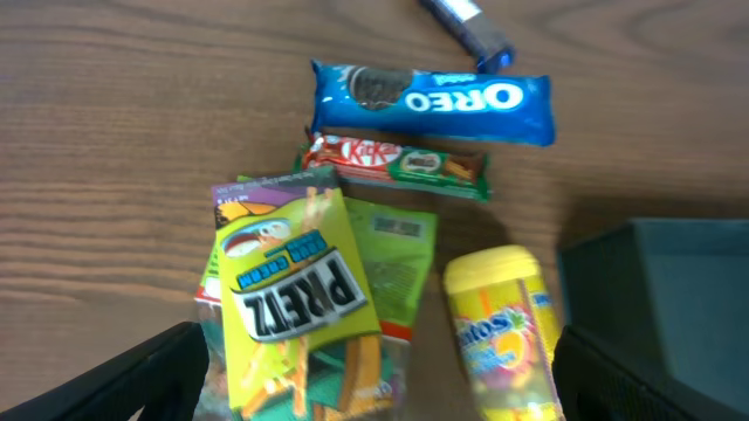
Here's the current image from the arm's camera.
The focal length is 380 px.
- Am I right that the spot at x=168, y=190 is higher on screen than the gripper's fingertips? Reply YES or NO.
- YES.
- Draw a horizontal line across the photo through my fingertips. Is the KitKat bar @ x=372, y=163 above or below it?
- Above.
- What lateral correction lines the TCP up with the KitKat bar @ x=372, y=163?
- Left 3 millimetres.
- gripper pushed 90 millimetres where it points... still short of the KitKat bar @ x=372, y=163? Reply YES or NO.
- YES.
